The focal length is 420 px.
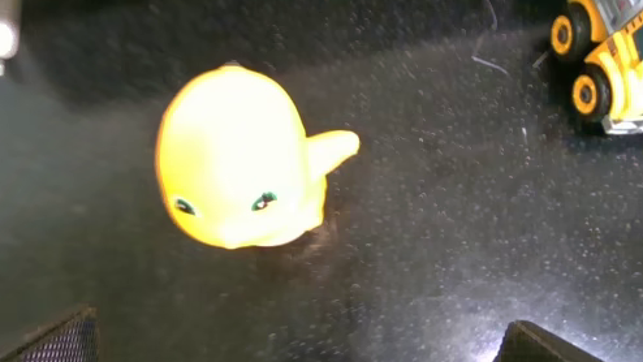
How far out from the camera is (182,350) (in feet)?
0.836

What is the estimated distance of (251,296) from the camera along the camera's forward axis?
0.263 m

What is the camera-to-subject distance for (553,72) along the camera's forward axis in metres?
0.294

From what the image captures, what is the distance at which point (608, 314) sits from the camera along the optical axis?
248 millimetres

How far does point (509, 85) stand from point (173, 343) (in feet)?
0.905

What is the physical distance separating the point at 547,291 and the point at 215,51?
0.276m

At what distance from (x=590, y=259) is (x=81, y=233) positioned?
0.328m

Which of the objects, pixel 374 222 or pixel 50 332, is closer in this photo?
pixel 50 332

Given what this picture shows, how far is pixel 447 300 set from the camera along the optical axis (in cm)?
25.6

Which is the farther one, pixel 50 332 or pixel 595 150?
pixel 595 150

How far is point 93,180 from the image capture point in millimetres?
297

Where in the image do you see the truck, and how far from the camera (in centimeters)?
[639, 46], 23.8 centimeters

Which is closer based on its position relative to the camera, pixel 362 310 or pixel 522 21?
pixel 362 310

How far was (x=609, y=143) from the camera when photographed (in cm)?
27.8

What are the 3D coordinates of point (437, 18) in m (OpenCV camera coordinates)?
(0.081, -0.114, 0.314)

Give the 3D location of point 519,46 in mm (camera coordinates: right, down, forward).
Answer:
(132, -90, 302)

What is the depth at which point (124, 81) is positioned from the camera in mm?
322

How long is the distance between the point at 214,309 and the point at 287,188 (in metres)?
0.145
